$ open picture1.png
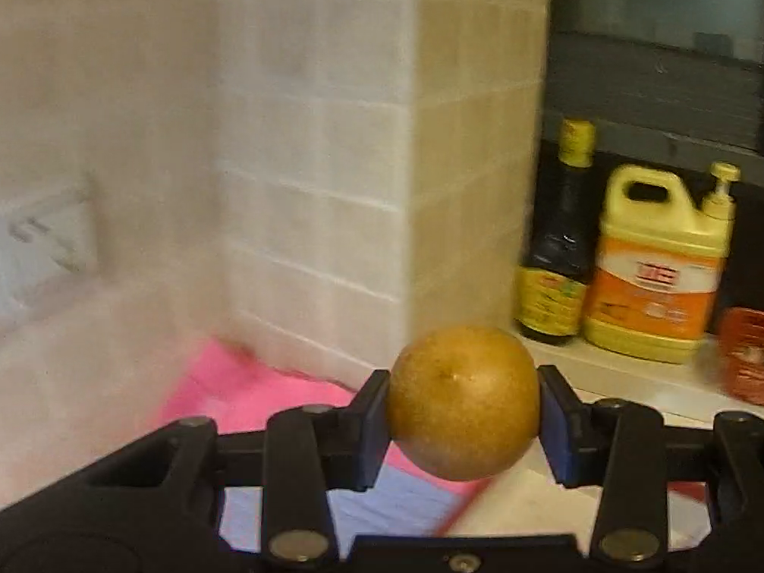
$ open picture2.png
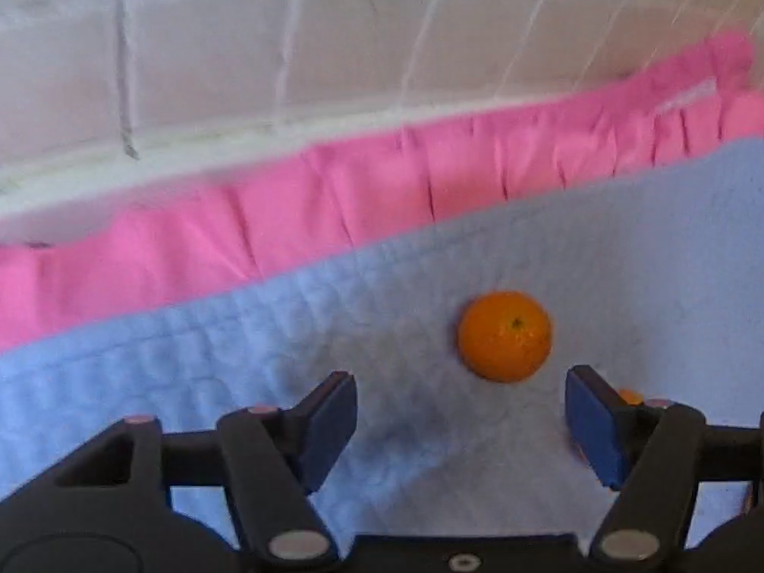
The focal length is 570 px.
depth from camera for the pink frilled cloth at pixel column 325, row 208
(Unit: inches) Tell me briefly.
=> Somewhere near 10.3 inches.
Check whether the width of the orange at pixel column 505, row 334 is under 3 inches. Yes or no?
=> yes
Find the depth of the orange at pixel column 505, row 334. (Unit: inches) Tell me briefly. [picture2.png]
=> Looks like 9.4 inches.
